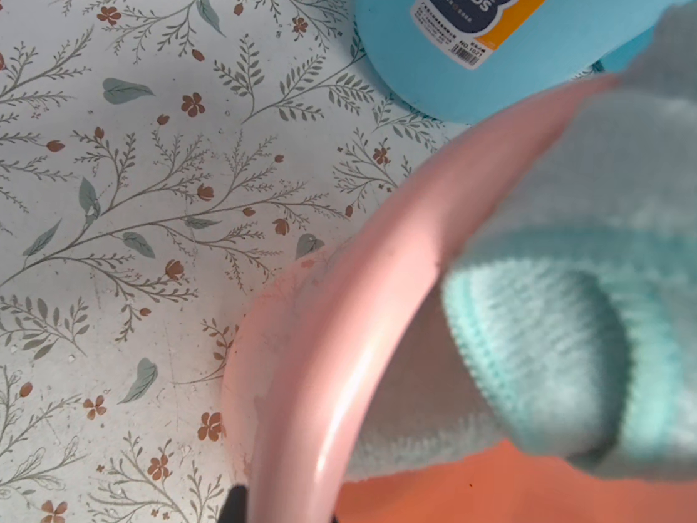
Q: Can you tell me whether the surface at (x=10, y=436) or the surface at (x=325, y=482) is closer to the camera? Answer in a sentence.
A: Between the surface at (x=325, y=482) and the surface at (x=10, y=436), the nearer to the camera turns out to be the surface at (x=325, y=482).
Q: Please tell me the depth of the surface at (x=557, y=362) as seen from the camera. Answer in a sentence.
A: The z-distance from the camera to the surface at (x=557, y=362) is 0.066 metres.
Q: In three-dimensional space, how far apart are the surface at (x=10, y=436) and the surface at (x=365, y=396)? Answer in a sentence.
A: The Euclidean distance from the surface at (x=10, y=436) to the surface at (x=365, y=396) measures 0.243 metres.
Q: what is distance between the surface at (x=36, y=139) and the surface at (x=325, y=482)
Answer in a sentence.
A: The direct distance between the surface at (x=36, y=139) and the surface at (x=325, y=482) works out to 0.277 metres.
